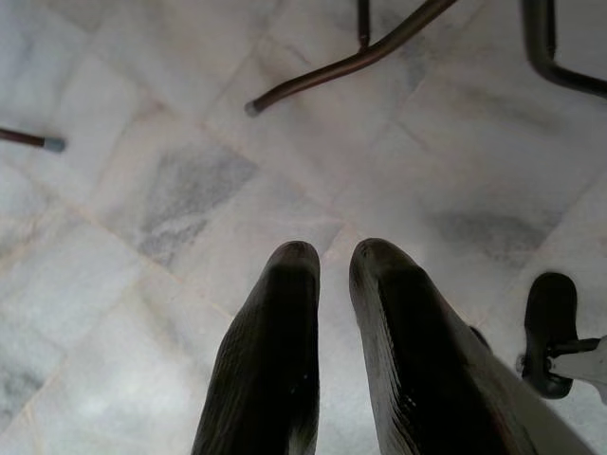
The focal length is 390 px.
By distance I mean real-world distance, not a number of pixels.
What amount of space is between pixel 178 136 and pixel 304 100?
0.800 feet

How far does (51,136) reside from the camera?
2.499ft

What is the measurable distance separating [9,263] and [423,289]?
35.07 inches

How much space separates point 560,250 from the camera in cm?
62.7

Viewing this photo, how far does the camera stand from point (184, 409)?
677 millimetres

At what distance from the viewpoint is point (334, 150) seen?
0.677 meters

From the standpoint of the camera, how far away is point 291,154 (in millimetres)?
685

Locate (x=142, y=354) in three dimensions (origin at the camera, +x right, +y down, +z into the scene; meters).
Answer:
(-0.295, 0.231, 0.691)

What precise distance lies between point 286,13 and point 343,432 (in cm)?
75.9

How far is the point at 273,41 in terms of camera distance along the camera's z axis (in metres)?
0.717

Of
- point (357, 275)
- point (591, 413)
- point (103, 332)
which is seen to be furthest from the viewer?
point (103, 332)

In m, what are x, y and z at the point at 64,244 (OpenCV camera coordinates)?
(-0.456, 0.032, 0.723)

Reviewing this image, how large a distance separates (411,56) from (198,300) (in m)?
0.574

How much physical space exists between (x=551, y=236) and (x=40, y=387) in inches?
37.22

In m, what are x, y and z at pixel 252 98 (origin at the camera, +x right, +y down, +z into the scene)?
(-0.099, -0.237, 0.706)

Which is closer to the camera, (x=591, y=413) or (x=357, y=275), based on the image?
(x=357, y=275)

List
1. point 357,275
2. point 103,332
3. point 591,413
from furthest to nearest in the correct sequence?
point 103,332 → point 591,413 → point 357,275

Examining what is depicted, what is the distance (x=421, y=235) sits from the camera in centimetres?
65.1

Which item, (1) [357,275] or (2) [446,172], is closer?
(1) [357,275]

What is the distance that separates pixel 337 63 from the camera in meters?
0.551

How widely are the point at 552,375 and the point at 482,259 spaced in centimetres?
20.3

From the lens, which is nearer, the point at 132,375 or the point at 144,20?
the point at 132,375

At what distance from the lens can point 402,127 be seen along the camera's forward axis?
66.7cm
